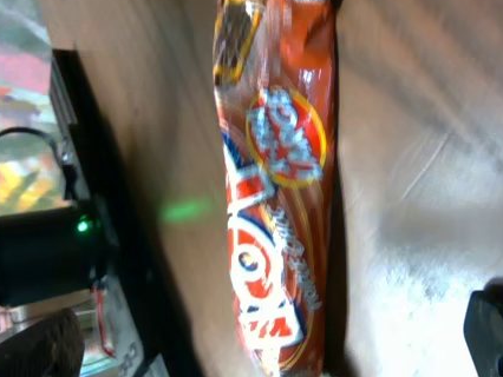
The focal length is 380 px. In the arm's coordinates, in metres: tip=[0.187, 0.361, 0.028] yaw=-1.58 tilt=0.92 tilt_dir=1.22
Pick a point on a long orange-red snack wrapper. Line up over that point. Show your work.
Long orange-red snack wrapper: at (275, 18)
Spot straight below the gripper: (372, 289)
Offset right in the image ≈ -0.028 m
Offset up in the image ≈ 0.084 m
Image right, in the arm's axes = (cos(yaw), sin(yaw)) = (cos(-1.58), sin(-1.58)) = (-0.009, -1.000)
Image up, in the arm's axes = (-sin(yaw), cos(yaw)) = (1.000, -0.009)
Move = offset right · image right + offset up · image up = -0.028 · (-0.009, -1.000) + 0.084 · (1.000, -0.009) = (0.084, 0.027) m
New position = tip + move = (0.187, 0.361) + (0.084, 0.027) = (0.271, 0.388) m
Length of the move = √(0.084² + 0.027²) = 0.088 m
Already lined up (within 0.02 m)? 0.088 ≥ 0.02, so no
